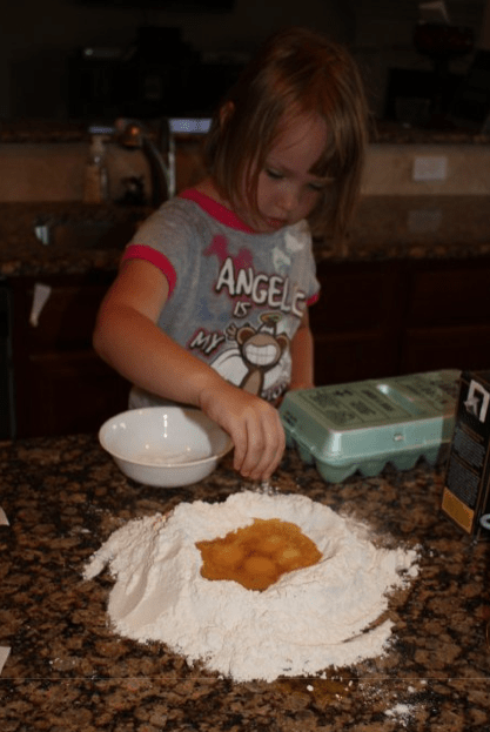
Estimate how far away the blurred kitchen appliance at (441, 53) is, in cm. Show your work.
Edge pixels: (422, 23), (443, 124)
Actual span ≈ 33.4 cm
Span in the image = √((443 − 422)² + (124 − 23)²) = 103 px
Focal length ≈ 830 px
Depth = focal length × actual span / span in the image = 830 × 33.4 / 103 = 269.1 cm
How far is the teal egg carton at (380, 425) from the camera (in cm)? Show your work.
Edge pixels: (286, 438), (455, 414)
Actual span ≈ 21.7 cm
Span in the image = √((455 − 286)² + (438 − 414)²) = 171 px
Depth = focal length × actual span / span in the image = 830 × 21.7 / 171 = 105.3 cm
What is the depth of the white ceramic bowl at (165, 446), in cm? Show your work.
Edge pixels: (100, 443), (232, 444)
Actual span ≈ 17.0 cm
Span in the image = √((232 − 100)² + (444 − 443)²) = 132 px
Depth = focal length × actual span / span in the image = 830 × 17.0 / 132 = 106.9 cm
